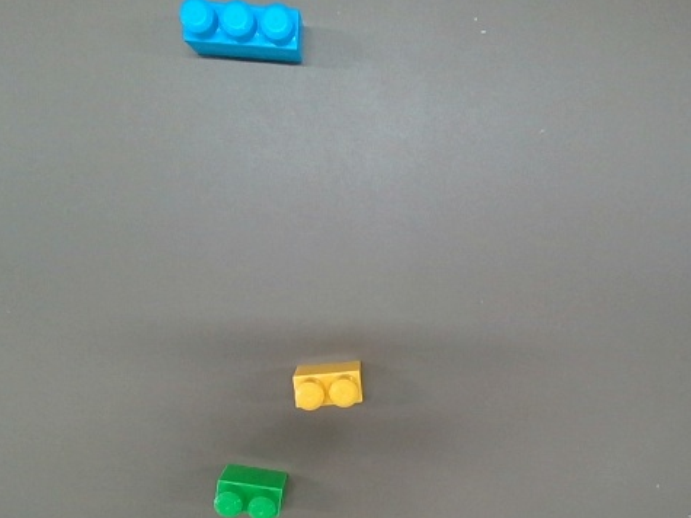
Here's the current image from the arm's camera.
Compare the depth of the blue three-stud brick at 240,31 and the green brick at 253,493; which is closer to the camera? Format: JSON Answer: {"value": "blue three-stud brick"}
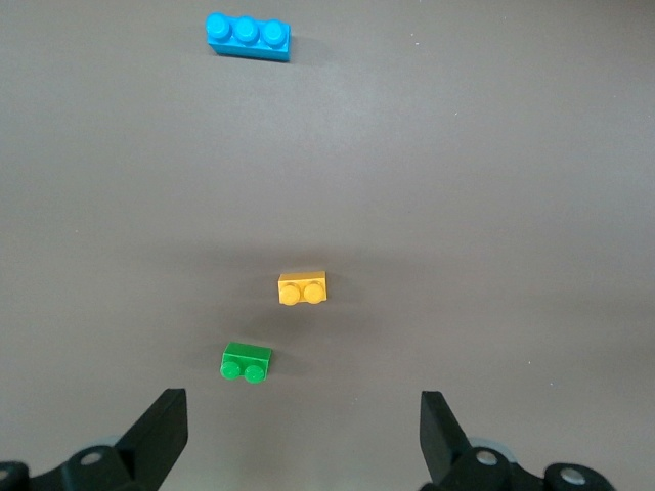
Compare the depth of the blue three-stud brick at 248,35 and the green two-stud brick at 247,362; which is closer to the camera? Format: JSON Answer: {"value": "blue three-stud brick"}
